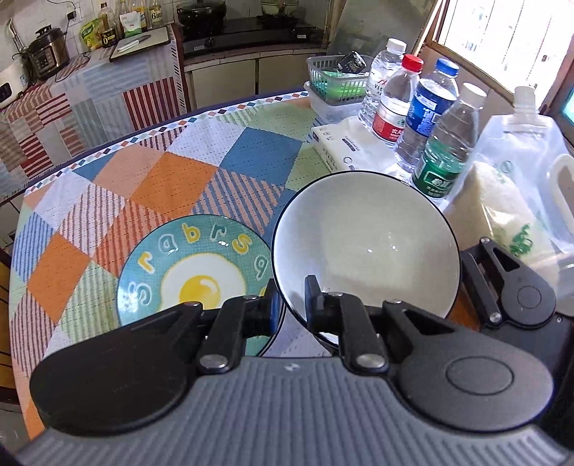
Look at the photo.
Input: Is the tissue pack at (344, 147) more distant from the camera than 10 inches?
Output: yes
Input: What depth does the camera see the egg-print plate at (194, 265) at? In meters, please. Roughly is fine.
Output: ~0.31 meters
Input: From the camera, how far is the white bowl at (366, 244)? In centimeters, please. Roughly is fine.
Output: ~17 centimeters
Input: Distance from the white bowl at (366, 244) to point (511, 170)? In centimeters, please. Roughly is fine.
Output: ~21 centimeters
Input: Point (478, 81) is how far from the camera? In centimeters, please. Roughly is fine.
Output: ~59 centimeters
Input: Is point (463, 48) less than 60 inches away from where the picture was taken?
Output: yes
